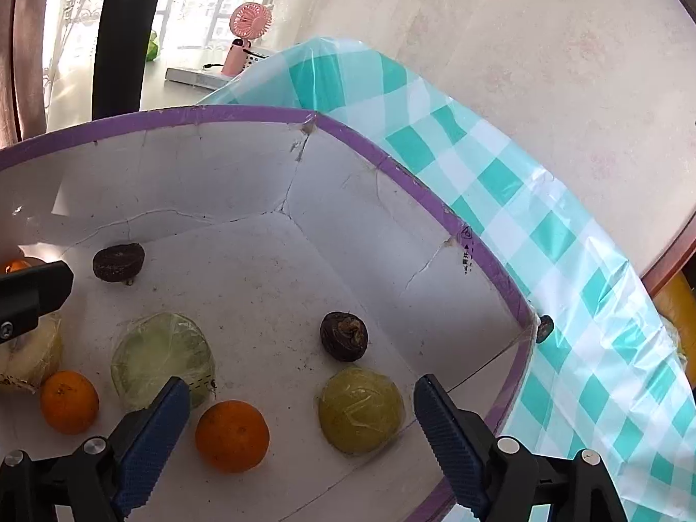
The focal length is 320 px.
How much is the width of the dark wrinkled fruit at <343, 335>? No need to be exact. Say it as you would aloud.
four centimetres
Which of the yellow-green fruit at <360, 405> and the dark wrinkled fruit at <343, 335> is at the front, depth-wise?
the yellow-green fruit
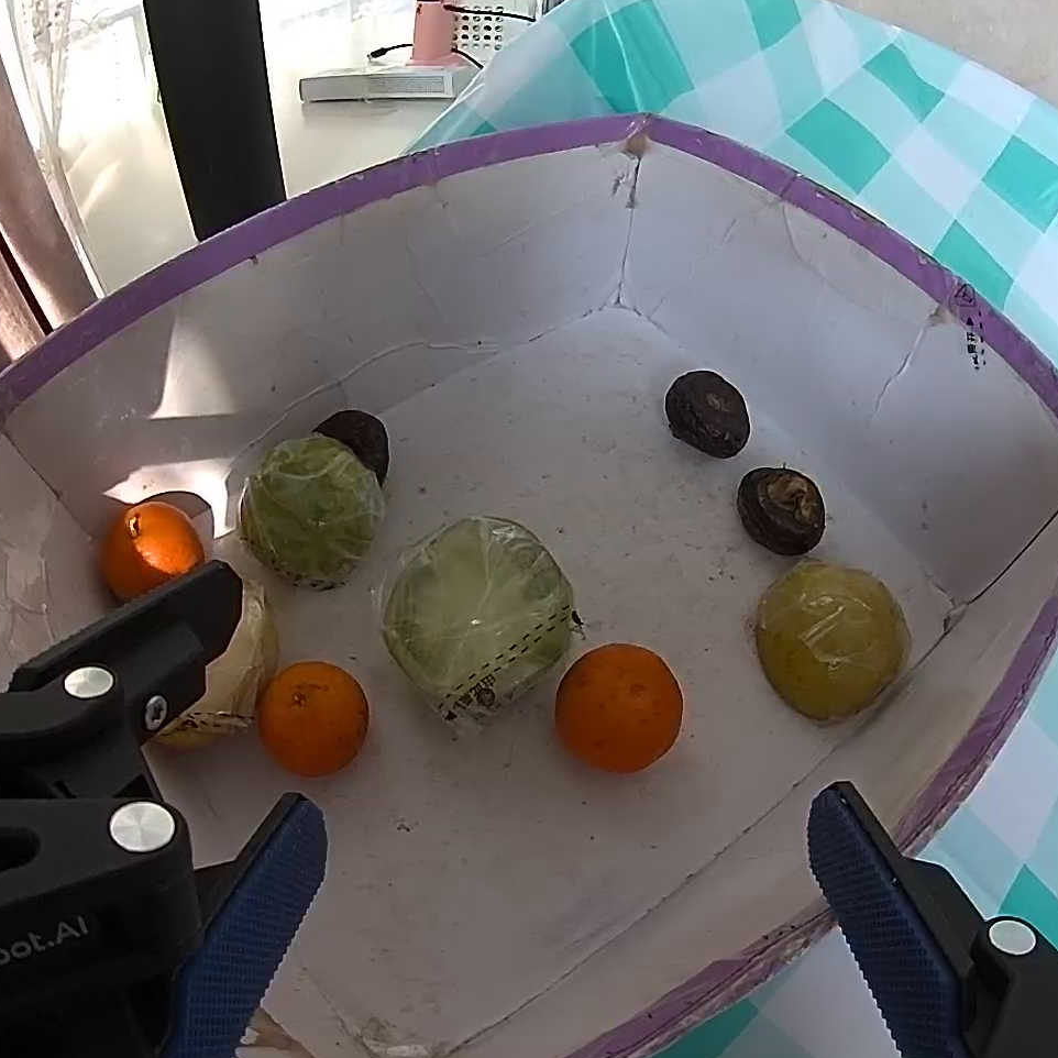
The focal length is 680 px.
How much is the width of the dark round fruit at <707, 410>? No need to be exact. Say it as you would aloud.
four centimetres
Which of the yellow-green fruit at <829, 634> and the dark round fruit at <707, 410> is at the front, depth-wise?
the yellow-green fruit
